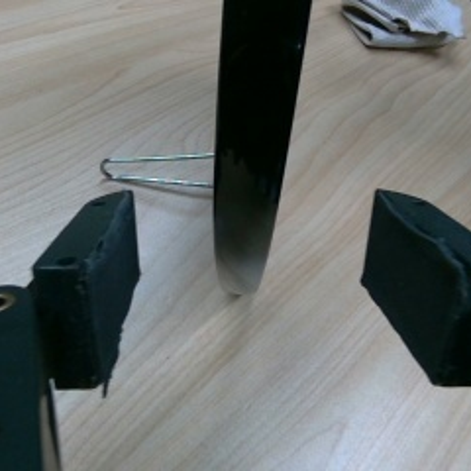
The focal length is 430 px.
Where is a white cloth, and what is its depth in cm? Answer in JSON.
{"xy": [393, 24], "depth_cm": 35.0}
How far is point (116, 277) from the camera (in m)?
0.09
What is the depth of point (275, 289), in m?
0.20
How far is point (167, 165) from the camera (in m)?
0.23
